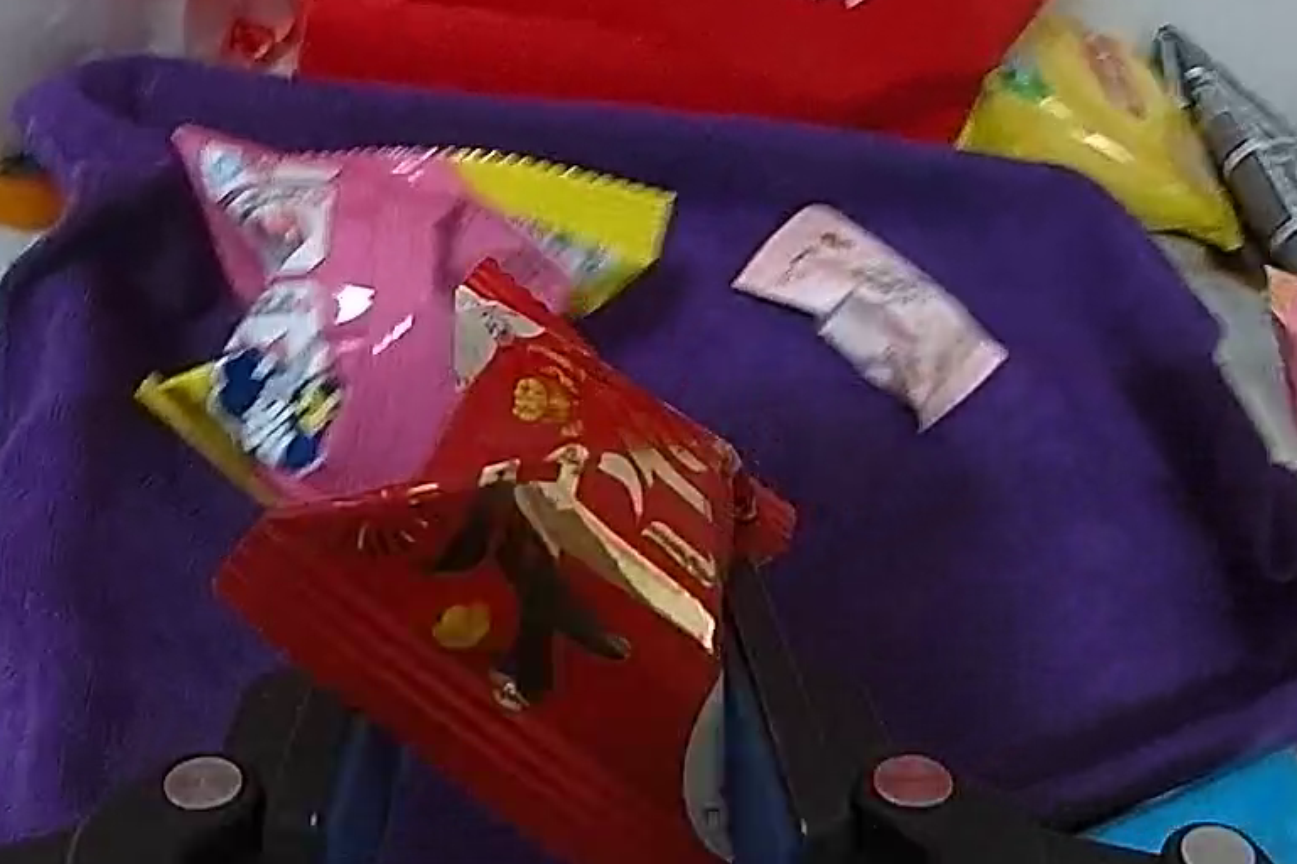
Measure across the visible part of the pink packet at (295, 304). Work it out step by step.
True size ≈ 6.5 cm
Endpoints: (207, 404), (430, 153)
Apparent size = √((430 − 207)² + (404 − 153)²) = 336 px
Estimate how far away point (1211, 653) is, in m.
0.238
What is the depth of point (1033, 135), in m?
0.351
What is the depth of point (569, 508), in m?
0.095
